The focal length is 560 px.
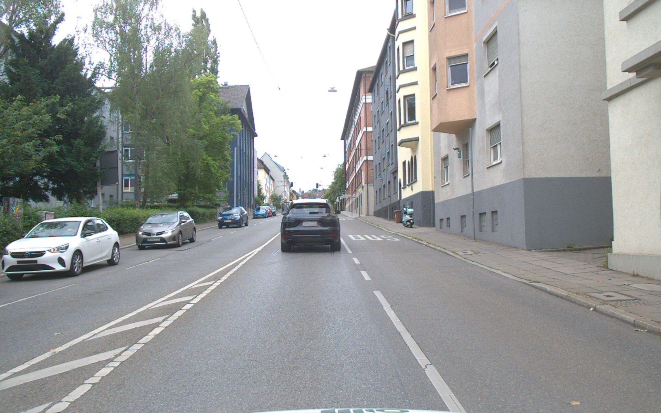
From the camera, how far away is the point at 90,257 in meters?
14.9

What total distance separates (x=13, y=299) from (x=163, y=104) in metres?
30.6

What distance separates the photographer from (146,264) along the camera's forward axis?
1682cm

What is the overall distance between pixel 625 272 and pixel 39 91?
2391cm

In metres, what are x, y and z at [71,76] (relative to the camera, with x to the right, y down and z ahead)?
(-12.09, -5.54, 25.40)

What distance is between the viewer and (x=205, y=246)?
22674mm

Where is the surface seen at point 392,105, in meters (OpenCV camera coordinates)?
(4.64, -7.56, 45.11)

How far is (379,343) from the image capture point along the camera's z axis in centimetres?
652

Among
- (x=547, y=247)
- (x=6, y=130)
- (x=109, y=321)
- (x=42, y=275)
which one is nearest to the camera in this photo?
(x=109, y=321)

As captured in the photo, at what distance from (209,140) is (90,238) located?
3897cm

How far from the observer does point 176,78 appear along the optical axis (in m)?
38.9

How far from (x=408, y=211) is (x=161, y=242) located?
630 inches

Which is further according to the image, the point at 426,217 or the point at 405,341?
the point at 426,217

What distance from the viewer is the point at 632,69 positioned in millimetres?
9766

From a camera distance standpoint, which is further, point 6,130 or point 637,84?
point 6,130

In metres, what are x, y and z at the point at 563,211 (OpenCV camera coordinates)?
(6.95, 0.24, 16.97)

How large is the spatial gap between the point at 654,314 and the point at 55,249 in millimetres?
12785

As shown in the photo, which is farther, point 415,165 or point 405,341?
point 415,165

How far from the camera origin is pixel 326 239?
17.2 m

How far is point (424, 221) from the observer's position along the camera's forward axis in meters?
33.9

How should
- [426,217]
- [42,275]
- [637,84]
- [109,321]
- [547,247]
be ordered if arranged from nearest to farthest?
1. [109,321]
2. [637,84]
3. [42,275]
4. [547,247]
5. [426,217]

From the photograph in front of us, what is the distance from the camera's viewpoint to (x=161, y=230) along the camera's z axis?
22957 mm

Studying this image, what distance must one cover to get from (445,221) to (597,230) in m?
10.8
